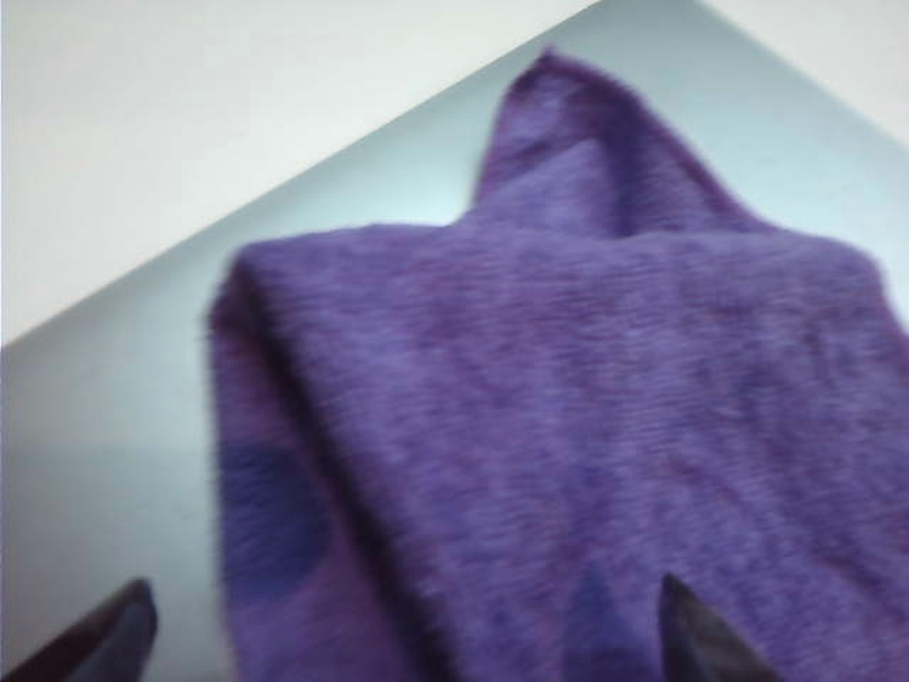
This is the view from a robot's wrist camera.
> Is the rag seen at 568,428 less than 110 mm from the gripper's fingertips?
Yes
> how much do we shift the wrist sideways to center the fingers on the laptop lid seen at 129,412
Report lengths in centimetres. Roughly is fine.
Left by 7 cm
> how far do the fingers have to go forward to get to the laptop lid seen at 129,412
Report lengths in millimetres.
Roughly 57 mm
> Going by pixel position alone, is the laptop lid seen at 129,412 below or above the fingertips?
Above
